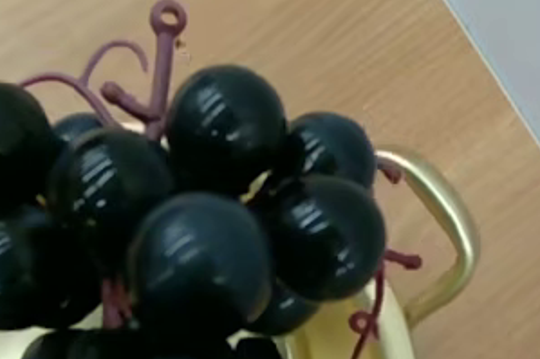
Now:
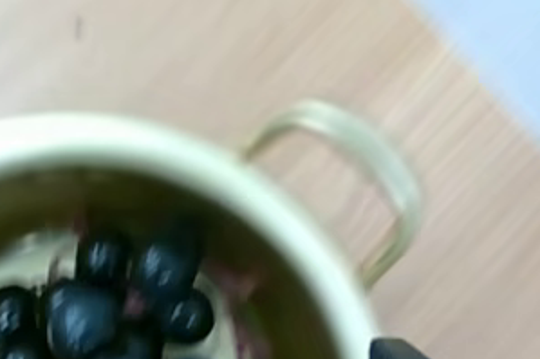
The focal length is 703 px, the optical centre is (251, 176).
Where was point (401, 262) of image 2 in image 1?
[440, 307]
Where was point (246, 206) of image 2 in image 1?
hidden
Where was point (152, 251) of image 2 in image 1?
moved
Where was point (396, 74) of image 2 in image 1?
[463, 131]
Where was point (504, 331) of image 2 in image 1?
out of view
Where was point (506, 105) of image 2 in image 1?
out of view
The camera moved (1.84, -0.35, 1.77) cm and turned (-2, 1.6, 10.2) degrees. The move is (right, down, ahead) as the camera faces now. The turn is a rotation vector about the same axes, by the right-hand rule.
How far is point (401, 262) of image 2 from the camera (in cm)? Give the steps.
Match in image 1: (440, 307)
Lens distortion: small
With the camera's turn undone = (440, 307) rotated by (2, -1.6, -10.2) degrees = (436, 248)
Shift in x = 436 - 401 = 35 px
Pixels from centre = 436 - 251 = 185 px
Depth = (focal length * move right - pixels from centre * move ahead) / shift = (703 * 1.84 - 185 * 1.77) / 35 = (1293.52 - 327.45) / 35 = 966.07 / 35 = 27.6 cm
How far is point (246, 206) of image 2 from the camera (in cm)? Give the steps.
Match in image 1: hidden, so can't triangulate
Estimated depth: about 19.1 cm
